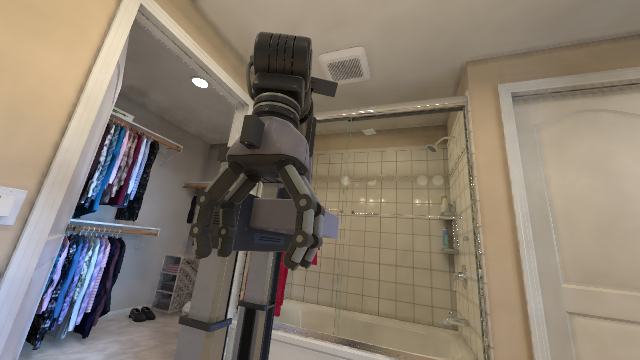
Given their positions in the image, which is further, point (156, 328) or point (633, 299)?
point (156, 328)

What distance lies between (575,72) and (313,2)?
1.626 m

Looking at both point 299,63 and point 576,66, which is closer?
point 299,63

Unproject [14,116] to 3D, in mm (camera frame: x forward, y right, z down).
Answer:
(777, -1011, -210)

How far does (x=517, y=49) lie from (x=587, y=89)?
45.9cm

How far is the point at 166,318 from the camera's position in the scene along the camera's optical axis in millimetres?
2742

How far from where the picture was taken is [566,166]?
1.368 meters

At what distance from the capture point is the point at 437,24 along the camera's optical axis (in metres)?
1.421

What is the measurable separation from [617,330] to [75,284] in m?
3.506

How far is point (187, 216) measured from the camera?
11.465 ft

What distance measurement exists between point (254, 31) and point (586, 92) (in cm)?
212.6

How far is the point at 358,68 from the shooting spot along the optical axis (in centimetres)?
178.1

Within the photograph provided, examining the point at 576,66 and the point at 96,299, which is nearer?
the point at 576,66

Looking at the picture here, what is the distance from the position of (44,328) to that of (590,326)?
3473mm

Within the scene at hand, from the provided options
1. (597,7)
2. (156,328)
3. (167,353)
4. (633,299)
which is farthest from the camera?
(156,328)

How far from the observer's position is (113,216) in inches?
102.89

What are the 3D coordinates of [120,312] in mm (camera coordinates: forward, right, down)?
(2661, -2262, 1502)

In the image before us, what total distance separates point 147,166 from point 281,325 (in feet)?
7.112

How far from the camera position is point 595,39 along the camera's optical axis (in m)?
1.419

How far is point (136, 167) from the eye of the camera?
2354 millimetres

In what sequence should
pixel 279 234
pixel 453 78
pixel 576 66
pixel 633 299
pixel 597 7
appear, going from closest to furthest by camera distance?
pixel 279 234, pixel 633 299, pixel 597 7, pixel 576 66, pixel 453 78

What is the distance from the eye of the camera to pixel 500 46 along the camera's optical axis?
152.4 centimetres

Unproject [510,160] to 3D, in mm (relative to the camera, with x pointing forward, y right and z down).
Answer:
(1380, 1121, -115)
